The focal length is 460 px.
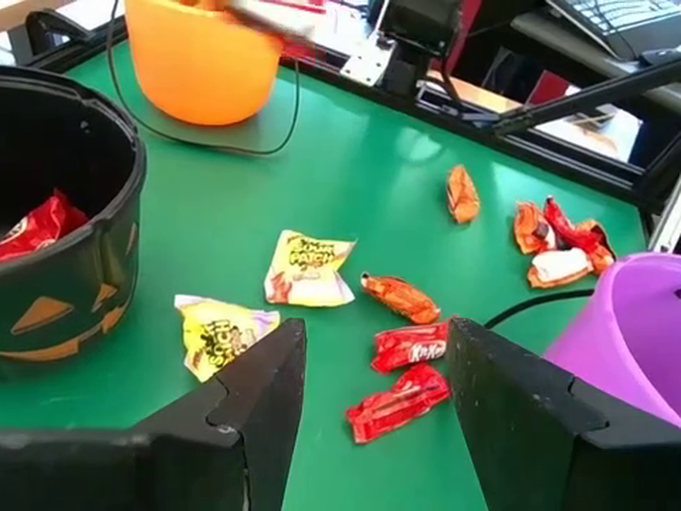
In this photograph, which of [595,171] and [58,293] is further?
[595,171]

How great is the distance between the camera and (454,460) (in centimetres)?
32.7

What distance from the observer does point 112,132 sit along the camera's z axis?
11.12 inches

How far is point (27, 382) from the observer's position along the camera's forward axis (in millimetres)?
284

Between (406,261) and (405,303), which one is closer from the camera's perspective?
(405,303)

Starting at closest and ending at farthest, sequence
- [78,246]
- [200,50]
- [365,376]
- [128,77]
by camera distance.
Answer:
[78,246], [365,376], [200,50], [128,77]

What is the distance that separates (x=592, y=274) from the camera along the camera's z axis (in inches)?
19.86

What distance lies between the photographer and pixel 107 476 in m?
0.035

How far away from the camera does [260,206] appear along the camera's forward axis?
445mm

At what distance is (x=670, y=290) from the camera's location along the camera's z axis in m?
0.341

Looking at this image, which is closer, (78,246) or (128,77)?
(78,246)

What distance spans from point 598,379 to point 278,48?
16.33 inches

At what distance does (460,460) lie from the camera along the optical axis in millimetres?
328

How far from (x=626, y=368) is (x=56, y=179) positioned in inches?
15.14

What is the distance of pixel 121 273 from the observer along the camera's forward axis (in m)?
0.265

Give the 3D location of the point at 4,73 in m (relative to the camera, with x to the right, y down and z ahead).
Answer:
(-0.214, -0.116, 0.281)

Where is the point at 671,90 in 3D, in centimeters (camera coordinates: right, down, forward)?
(54.0, -27.0, 77.1)

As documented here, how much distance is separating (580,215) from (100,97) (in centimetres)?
54.1

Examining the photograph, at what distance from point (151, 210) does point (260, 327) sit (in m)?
0.161

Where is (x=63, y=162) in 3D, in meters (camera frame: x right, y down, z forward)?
(-0.197, -0.066, 0.316)

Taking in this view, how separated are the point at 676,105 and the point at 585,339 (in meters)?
0.682

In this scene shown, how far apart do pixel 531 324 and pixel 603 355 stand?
0.174 meters

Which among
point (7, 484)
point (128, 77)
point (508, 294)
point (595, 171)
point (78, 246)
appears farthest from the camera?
point (595, 171)
